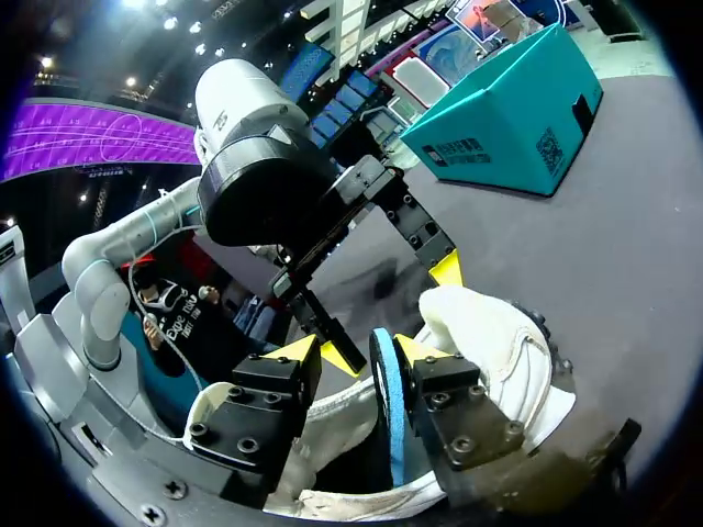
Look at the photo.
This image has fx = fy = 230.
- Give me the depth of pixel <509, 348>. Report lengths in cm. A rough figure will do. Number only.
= 7
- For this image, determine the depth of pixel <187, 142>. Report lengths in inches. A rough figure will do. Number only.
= 203
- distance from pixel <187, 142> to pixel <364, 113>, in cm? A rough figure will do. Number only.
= 565
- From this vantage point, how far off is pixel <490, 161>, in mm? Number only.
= 261
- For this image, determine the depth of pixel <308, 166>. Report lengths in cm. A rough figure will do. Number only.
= 13
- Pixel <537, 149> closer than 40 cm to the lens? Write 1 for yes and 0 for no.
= 1
